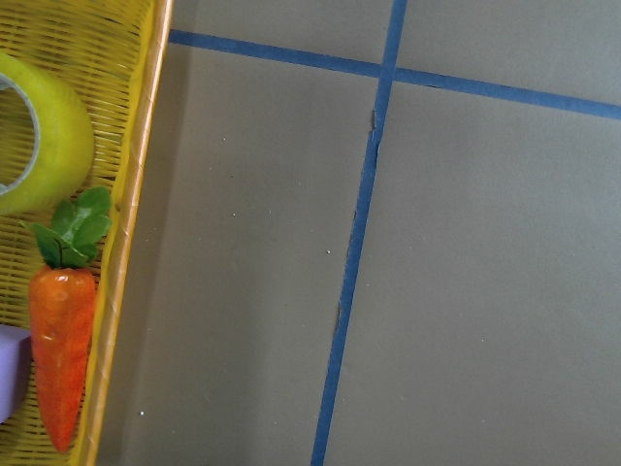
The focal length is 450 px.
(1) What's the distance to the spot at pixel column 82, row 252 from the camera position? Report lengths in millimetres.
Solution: It's roughly 312 millimetres from the lens.
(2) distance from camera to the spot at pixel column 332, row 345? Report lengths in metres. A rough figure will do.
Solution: Estimated at 0.35 metres.
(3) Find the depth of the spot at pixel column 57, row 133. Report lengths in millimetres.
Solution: The depth is 293 millimetres.
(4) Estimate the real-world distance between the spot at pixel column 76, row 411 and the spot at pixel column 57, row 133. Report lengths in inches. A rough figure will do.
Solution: Looks like 8 inches.
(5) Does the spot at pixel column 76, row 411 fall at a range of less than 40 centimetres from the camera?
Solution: Yes
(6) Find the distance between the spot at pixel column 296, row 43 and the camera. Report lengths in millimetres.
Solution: Depth: 336 millimetres.
